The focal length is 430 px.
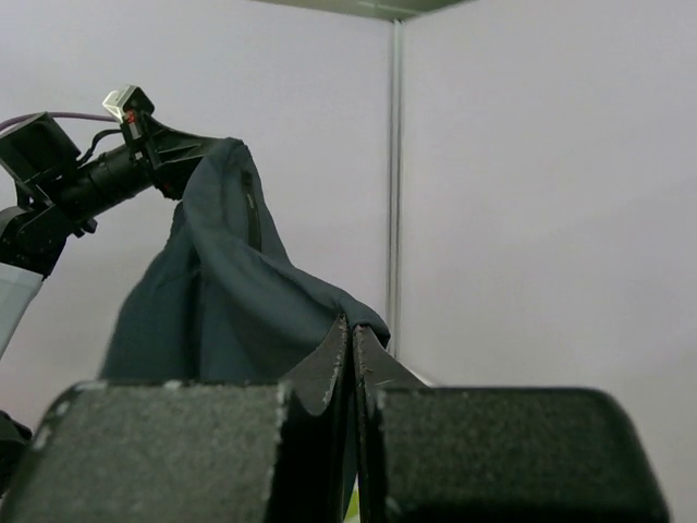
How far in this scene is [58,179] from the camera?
0.471 meters

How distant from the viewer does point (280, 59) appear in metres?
0.886

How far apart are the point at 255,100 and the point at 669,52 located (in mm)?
717

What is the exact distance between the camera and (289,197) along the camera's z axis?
3.236 feet

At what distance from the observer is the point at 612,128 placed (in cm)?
69.4

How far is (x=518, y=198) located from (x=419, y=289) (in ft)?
1.277

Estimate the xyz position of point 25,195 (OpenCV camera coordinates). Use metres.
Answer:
(-0.355, -0.068, 0.459)

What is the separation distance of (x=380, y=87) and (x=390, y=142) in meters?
0.132

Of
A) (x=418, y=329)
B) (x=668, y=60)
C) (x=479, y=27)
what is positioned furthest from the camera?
(x=418, y=329)

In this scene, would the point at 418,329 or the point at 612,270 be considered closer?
the point at 612,270

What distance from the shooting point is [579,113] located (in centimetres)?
73.0

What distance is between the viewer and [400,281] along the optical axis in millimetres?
1213

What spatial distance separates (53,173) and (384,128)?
30.40 inches

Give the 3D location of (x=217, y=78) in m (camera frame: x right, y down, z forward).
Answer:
(-0.263, -0.351, 0.830)

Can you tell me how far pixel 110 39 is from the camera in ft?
2.367

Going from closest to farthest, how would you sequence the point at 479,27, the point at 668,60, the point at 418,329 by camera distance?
1. the point at 668,60
2. the point at 479,27
3. the point at 418,329

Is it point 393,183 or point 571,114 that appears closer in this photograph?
point 571,114

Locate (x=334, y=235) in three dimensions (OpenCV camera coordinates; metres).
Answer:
(-0.043, -0.059, 1.089)

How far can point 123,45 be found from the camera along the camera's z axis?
733 mm

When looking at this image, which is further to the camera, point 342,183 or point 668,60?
point 342,183

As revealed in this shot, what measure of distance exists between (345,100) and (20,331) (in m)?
0.803

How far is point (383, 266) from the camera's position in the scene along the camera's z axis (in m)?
1.205

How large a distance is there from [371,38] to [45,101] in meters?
0.673
